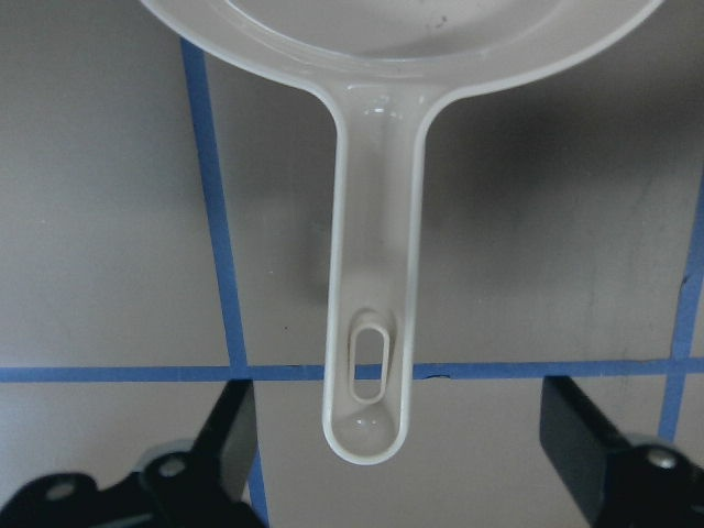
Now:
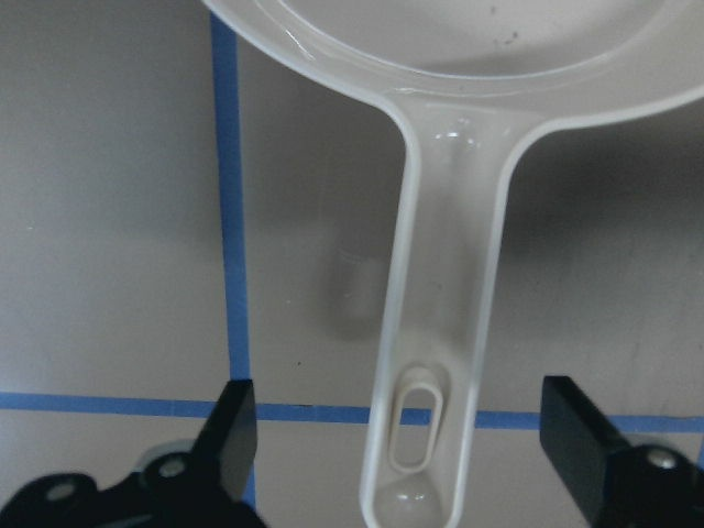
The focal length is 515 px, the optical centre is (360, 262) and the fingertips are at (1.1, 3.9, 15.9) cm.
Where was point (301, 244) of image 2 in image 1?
[277, 220]
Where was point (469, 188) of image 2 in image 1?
[394, 155]
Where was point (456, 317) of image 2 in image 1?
[395, 267]
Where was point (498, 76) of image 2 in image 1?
[432, 56]
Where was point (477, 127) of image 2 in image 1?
[397, 101]
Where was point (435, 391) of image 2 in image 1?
[382, 330]
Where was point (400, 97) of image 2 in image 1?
[328, 80]
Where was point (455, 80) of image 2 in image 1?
[393, 63]
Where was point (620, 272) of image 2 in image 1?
[569, 227]
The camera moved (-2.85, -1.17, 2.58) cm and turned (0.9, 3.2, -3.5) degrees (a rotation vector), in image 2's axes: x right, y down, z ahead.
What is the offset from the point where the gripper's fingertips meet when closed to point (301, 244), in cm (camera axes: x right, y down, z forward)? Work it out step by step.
In image 1: (277, 220)
Lens distortion: small
With the camera's turn undone = (277, 220) rotated by (-0.9, -3.2, 3.5) degrees = (250, 222)
Shift in x = 250 - 301 = -51 px
Pixels from centre = 250 - 360 = -110 px
Depth = (focal length × move right - pixels from centre × move ahead) / shift = (515 × (-2.85) - (-110) × 2.58) / (-51) = (-1467.75 - (-283.8)) / (-51) = -1183.95 / (-51) = 23.2 cm
Right of the camera = (x - centre x) × depth / focal length = (301 - 360) × 23.2 / 515 = -2.7 cm
Down from the camera = (y - centre y) × depth / focal length = (244 - 262) × 23.2 / 515 = -0.8 cm
Offset = (right, down, depth) - fingertips = (-2.7, -0.8, 23.2) - (1.1, 3.9, 15.9) = (-3.8, -4.7, 7.3) cm
Would the fingertips close on that exact spot? no
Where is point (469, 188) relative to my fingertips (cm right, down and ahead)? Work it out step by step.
In image 1: (394, 155)
Lens distortion: small
With the camera's turn undone = (394, 155) rotated by (-0.9, -3.2, 3.5) degrees = (371, 165)
Shift in x = 371 - 469 = -98 px
Pixels from centre = 371 - 360 = 11 px
Depth = (focal length × move right - pixels from centre × move ahead) / shift = (515 × (-2.85) - 11 × 2.58) / (-98) = (-1467.75 - 28.38) / (-98) = -1496.13 / (-98) = 15.3 cm
Right of the camera = (x - centre x) × depth / focal length = (469 - 360) × 15.3 / 515 = 3.2 cm
Down from the camera = (y - centre y) × depth / focal length = (188 - 262) × 15.3 / 515 = -2.2 cm
Offset = (right, down, depth) - fingertips = (3.2, -2.2, 15.3) - (1.1, 3.9, 15.9) = (2.1, -6.1, -0.6) cm
Would the fingertips close on that exact spot? no
